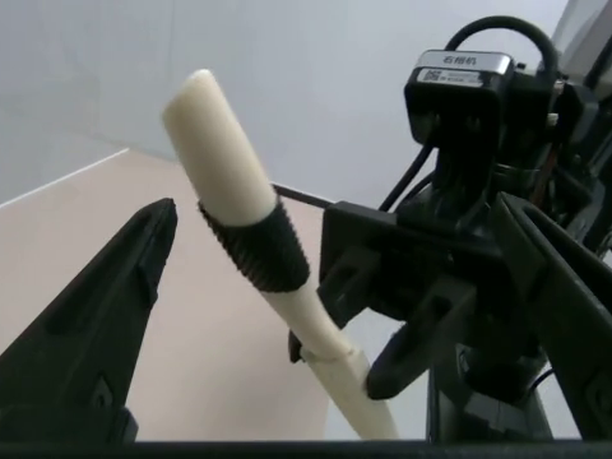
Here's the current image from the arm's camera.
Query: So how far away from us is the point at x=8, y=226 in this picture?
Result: 630 mm
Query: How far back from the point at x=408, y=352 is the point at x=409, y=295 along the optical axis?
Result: 61 mm
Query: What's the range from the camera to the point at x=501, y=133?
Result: 207 mm
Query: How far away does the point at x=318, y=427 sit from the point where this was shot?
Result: 460 mm
